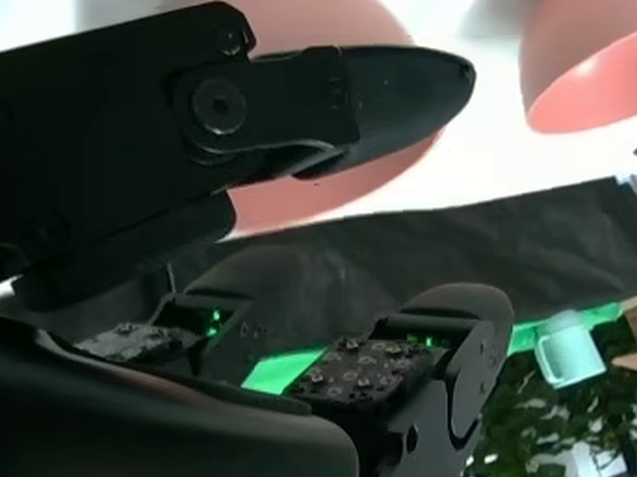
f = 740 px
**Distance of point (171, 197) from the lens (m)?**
I'd estimate 0.088 m.

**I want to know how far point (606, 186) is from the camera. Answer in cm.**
Depth: 99.3 cm.

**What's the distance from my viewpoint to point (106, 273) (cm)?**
I'd estimate 8.4 cm.

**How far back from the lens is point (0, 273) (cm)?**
Somewhere near 7.9 cm.

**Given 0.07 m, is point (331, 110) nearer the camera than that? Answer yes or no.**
no

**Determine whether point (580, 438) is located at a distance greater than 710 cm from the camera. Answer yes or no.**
no

